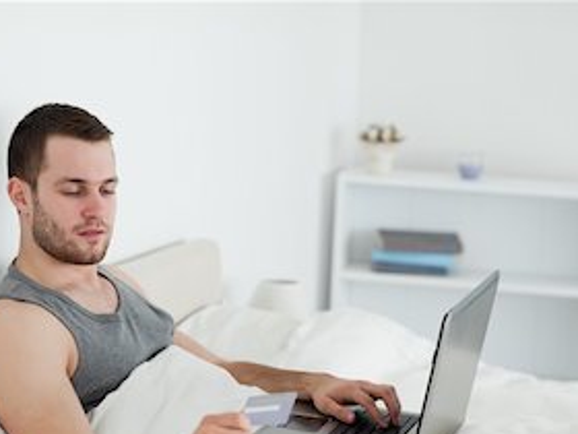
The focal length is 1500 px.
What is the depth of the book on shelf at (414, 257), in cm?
443.0
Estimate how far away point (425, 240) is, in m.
4.453
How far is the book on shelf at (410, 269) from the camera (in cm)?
443.8
